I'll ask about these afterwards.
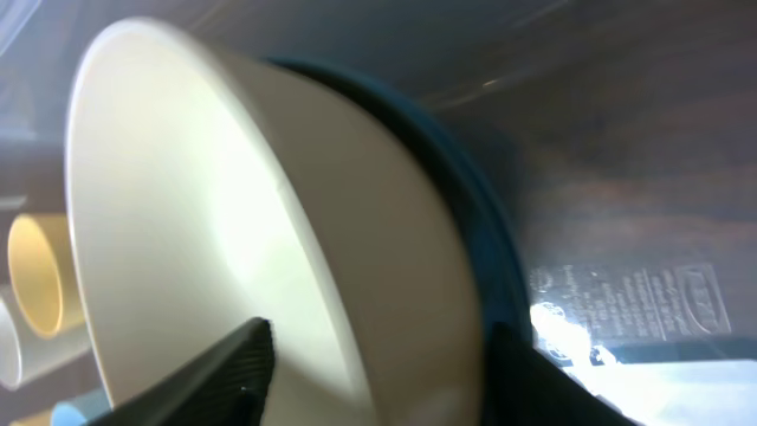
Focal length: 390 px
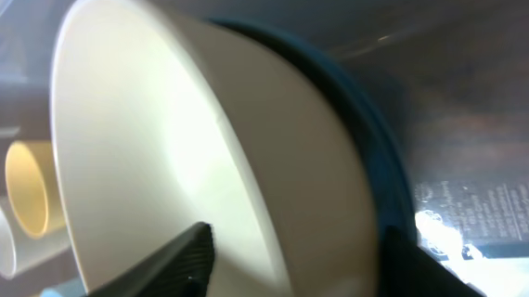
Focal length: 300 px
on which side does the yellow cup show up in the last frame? left
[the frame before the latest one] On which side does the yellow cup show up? left
